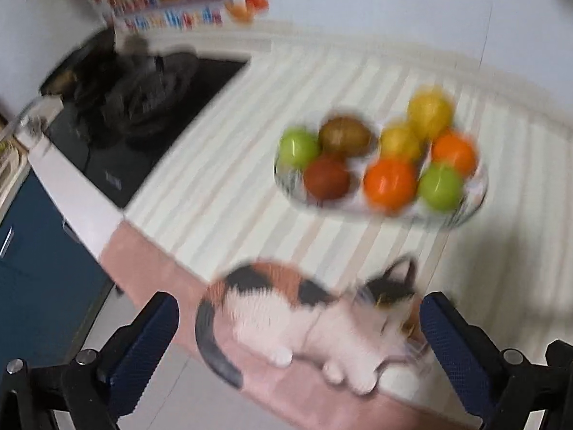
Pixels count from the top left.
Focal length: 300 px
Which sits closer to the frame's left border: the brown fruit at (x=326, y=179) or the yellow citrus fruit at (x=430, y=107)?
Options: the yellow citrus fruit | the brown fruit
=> the brown fruit
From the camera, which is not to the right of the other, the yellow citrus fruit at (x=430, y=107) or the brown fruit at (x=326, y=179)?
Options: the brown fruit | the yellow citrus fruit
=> the brown fruit
